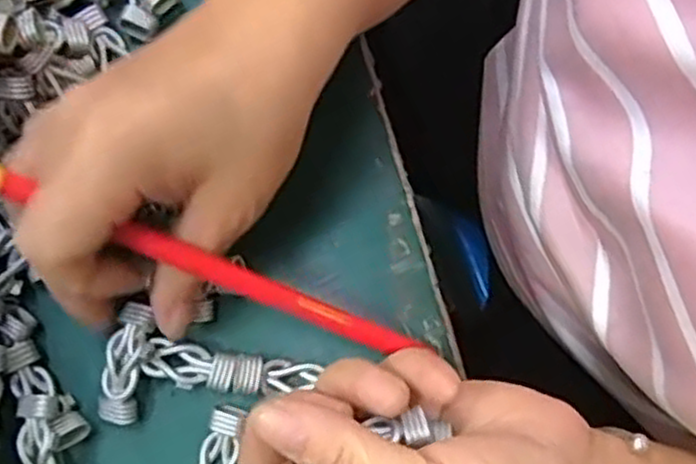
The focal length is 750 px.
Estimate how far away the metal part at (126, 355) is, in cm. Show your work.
Edge pixels: (139, 302), (114, 425)
Real span ≈ 4.8 cm
Span in the image = √((139 − 114)² + (425 − 302)²) = 126 px
Distance = focal length × real span ÷ span in the image = 750 × 4.8 ÷ 126 = 28.6 cm
